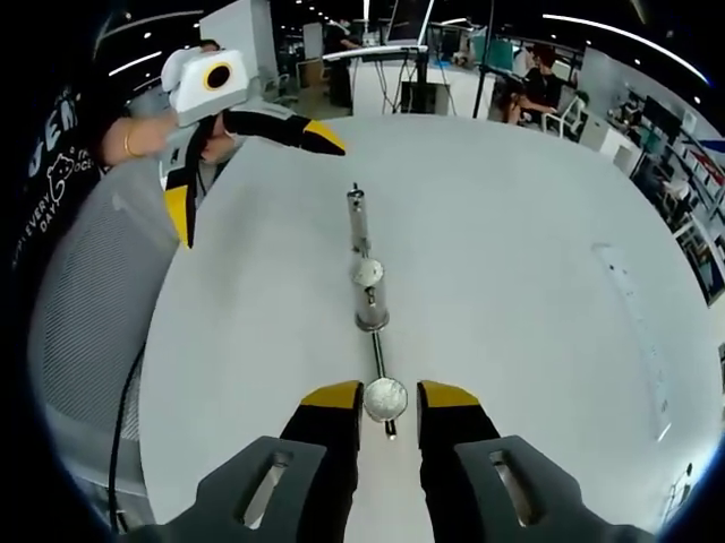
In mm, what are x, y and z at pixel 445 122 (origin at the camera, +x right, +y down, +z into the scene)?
(151, -341, 439)

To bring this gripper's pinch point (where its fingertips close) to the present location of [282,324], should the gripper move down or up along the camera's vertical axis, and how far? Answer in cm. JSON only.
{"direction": "up", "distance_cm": 2.2}

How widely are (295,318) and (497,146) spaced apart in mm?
459

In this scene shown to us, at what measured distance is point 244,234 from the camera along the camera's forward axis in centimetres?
24.6

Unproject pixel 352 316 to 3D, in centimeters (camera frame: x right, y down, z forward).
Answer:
(-2.0, 3.2, 18.8)

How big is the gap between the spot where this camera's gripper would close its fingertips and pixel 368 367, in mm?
41

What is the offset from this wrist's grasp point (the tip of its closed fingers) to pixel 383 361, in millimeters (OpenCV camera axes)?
(0, 1, 41)

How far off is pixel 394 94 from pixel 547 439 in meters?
2.056

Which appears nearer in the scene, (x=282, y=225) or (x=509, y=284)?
(x=509, y=284)

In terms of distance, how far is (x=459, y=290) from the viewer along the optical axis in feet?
0.655

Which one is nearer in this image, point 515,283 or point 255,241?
point 515,283

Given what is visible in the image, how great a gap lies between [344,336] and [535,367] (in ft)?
0.520

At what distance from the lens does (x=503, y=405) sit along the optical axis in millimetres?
141

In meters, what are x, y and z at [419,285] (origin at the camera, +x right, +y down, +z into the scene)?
(0.036, 0.009, 0.203)

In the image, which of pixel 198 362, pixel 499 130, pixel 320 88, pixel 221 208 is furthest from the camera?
pixel 320 88

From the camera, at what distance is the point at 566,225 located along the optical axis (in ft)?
0.821

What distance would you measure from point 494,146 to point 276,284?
1.454ft

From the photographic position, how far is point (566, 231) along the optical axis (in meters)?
0.244

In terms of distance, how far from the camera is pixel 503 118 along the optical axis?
1.567m

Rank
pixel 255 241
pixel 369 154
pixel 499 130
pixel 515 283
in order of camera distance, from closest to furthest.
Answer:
pixel 515 283 → pixel 255 241 → pixel 369 154 → pixel 499 130

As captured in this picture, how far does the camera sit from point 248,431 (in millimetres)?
132

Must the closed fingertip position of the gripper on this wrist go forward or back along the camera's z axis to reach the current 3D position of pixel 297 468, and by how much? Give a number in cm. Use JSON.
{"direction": "back", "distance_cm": 8.0}

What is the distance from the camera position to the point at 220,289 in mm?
204

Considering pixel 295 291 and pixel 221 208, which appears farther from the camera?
pixel 221 208

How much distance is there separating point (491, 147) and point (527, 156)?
0.083m

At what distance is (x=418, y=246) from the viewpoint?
228 mm

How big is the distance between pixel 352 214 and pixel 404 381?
0.134 metres
